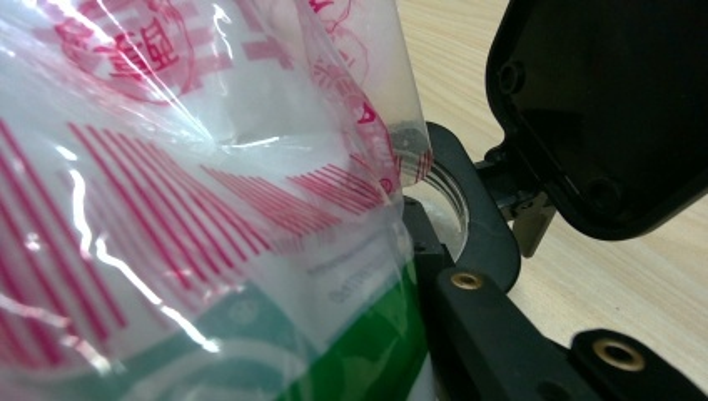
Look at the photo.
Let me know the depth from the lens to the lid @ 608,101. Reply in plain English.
The lid @ 608,101 is at a depth of 85 mm.
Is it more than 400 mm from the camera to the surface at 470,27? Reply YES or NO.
NO
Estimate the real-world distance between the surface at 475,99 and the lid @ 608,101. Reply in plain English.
In the real scene, the surface at 475,99 and the lid @ 608,101 are separated by 181 mm, point to point.
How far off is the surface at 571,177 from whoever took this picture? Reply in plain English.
Seen from the camera, the surface at 571,177 lies at a depth of 99 mm.
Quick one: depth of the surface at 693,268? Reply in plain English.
In this image, the depth of the surface at 693,268 is roughly 176 mm.
